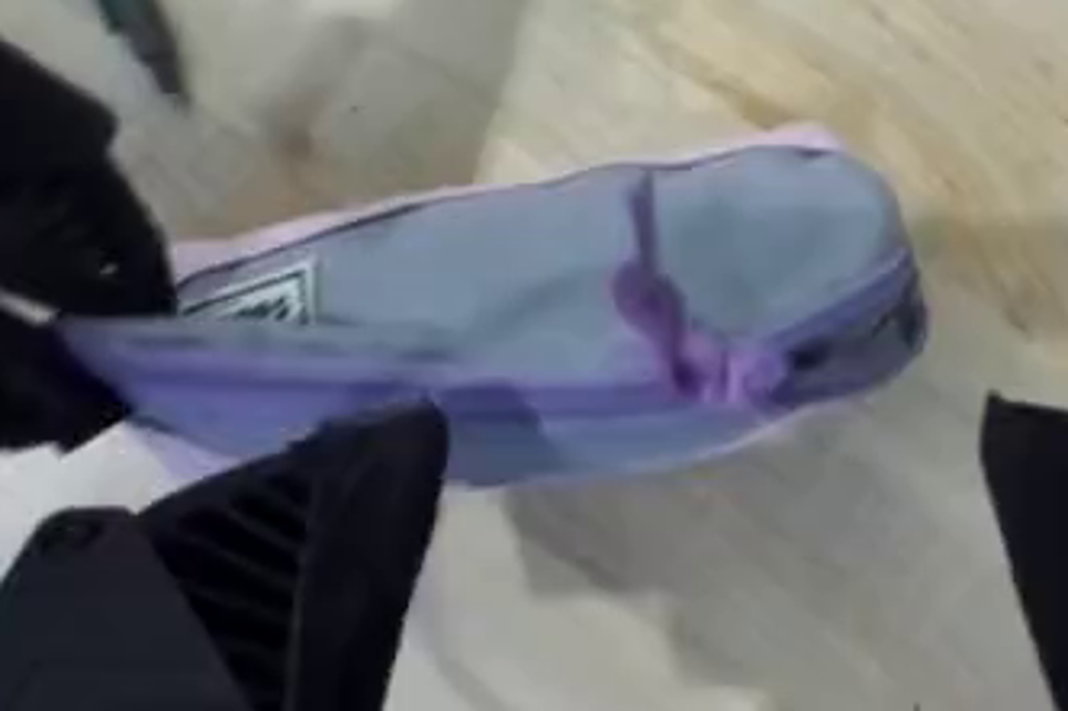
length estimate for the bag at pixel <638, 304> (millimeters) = 176
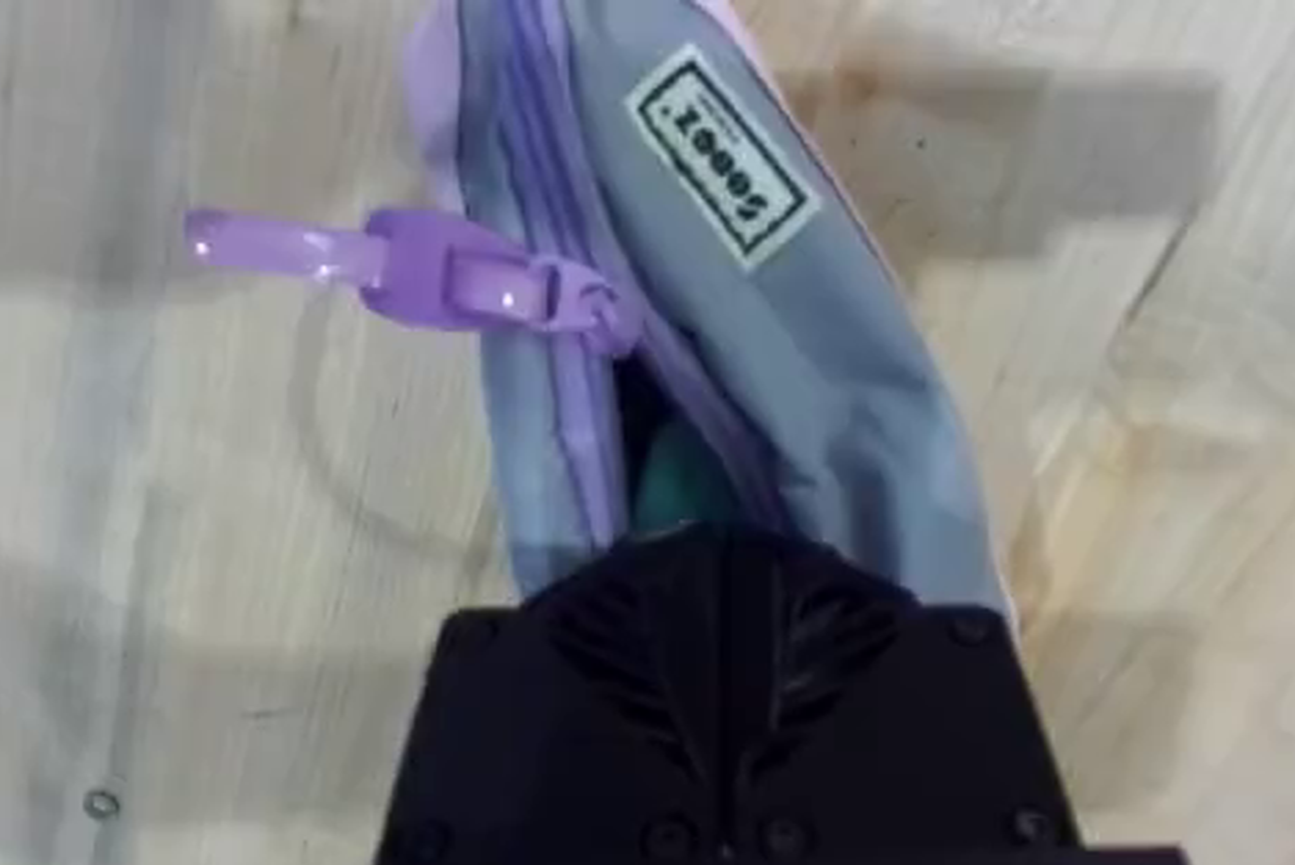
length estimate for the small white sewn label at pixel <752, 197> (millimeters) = 42
